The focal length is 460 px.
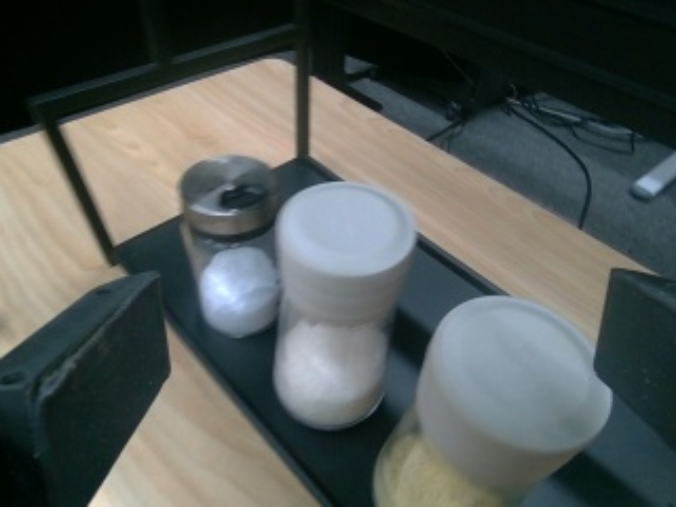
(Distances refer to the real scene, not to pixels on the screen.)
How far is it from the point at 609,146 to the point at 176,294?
198.1cm

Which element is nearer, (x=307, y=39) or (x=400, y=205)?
(x=400, y=205)

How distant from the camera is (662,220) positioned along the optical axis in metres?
1.53

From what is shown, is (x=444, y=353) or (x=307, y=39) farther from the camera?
(x=307, y=39)

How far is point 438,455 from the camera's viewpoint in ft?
0.50

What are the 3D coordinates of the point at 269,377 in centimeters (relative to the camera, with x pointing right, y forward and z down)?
(-4.0, 26.6, 7.2)

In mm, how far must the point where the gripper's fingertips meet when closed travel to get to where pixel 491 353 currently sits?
50

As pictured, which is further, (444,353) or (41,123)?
(41,123)

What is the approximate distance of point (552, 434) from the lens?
4.83 inches

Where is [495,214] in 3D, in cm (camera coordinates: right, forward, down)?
(13.7, 40.0, -3.4)

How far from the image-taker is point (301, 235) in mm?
167

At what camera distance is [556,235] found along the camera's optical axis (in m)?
0.39

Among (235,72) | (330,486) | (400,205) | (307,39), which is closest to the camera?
(400,205)

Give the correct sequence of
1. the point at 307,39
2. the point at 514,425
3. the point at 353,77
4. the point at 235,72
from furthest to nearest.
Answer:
the point at 353,77, the point at 235,72, the point at 307,39, the point at 514,425

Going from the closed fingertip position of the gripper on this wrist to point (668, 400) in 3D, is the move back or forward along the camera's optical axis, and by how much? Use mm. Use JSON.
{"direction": "back", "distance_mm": 34}

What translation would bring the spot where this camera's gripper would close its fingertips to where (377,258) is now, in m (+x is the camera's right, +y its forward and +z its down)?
(0.005, 0.051, -0.007)

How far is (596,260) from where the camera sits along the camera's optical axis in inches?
14.53

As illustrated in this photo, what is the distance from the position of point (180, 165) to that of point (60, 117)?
6.63 inches

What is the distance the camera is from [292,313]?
198 mm

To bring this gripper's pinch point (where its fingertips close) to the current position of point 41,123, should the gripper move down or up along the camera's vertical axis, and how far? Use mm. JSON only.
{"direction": "up", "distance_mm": 79}

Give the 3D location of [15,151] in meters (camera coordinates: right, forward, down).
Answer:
(-0.294, 0.414, -0.093)

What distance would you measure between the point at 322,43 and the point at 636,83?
4.588ft

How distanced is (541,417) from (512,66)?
0.18 meters

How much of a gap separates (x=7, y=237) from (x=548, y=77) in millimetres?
378

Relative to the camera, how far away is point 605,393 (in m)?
0.13

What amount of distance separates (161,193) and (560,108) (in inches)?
76.50

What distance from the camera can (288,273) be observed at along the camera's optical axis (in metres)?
0.17
